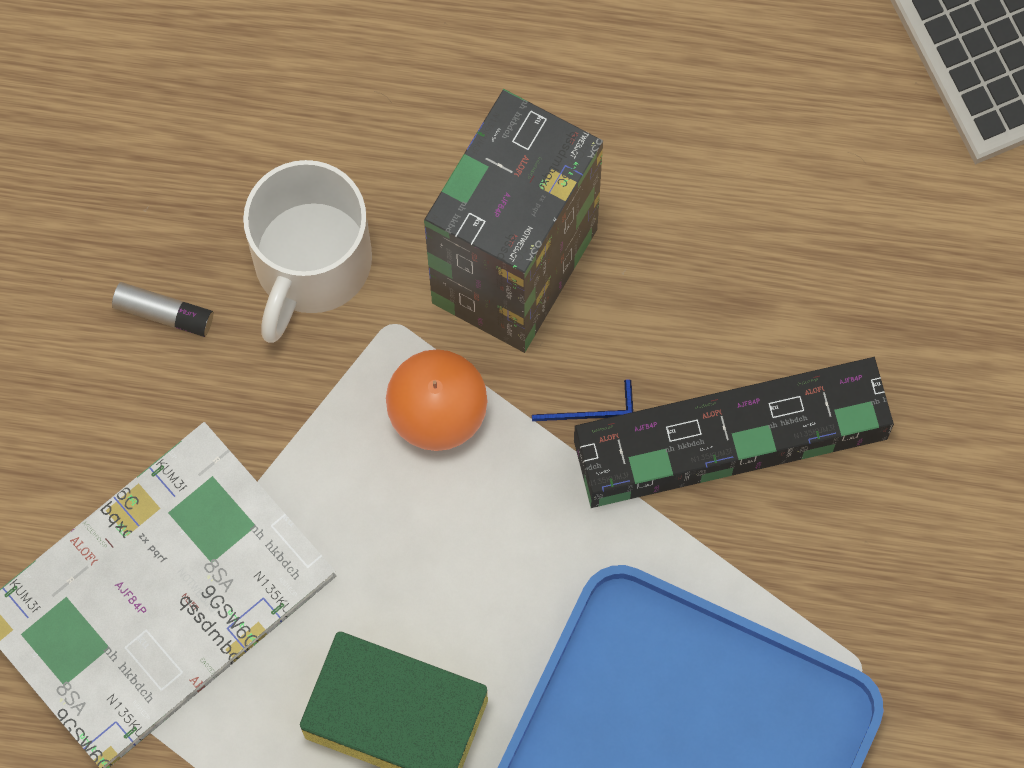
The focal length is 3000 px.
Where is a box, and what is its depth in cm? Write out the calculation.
Position in the image: (732, 432)
Endpoints: (580, 467), (885, 397)
Span in the image = √((885 − 580)² + (467 − 397)²) = 313 px
Physical span ≈ 20.2 cm
Depth = focal length × physical span / span in the image = 3000 × 20.2 / 313 = 193.6 cm
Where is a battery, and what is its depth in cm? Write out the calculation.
Position in the image: (162, 309)
Endpoints: (114, 294), (210, 324)
Span in the image = √((210 − 114)² + (324 − 294)²) = 101 px
Physical span ≈ 6.7 cm
Depth = focal length × physical span / span in the image = 3000 × 6.7 / 101 = 199.0 cm
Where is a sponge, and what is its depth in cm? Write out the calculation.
Position in the image: (392, 708)
Endpoints: (316, 682), (472, 740)
Span in the image = √((472 − 316)² + (740 − 682)²) = 166 px
Physical span ≈ 10.5 cm
Depth = focal length × physical span / span in the image = 3000 × 10.5 / 166 = 189.8 cm
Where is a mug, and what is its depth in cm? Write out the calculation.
Position in the image: (306, 241)
Endpoints: (295, 161), (320, 311)
Span in the image = √((320 − 295)² + (311 − 161)²) = 152 px
Physical span ≈ 10.3 cm
Depth = focal length × physical span / span in the image = 3000 × 10.3 / 152 = 203.3 cm
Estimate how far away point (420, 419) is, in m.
1.92
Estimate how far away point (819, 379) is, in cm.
193.9
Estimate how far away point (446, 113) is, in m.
2.04
